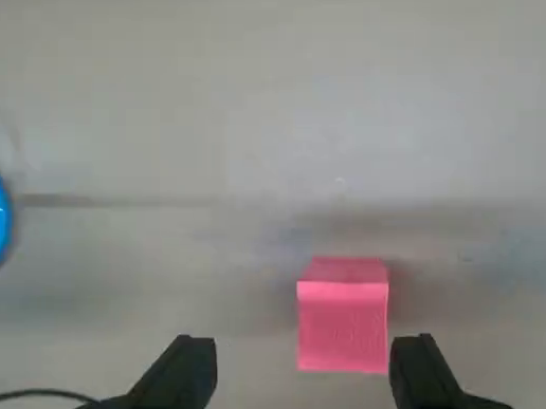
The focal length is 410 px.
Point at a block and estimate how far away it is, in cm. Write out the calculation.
Location: (344, 314)
Edge pixels: (299, 313), (388, 316)
Size in the image = √((388 − 299)² + (316 − 313)²) = 89 px
True size ≈ 5.7 cm
Distance = focal length × true size / size in the image = 410 × 5.7 / 89 = 26.3 cm
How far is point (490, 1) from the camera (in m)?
0.360
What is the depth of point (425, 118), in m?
0.372
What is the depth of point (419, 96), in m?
0.371
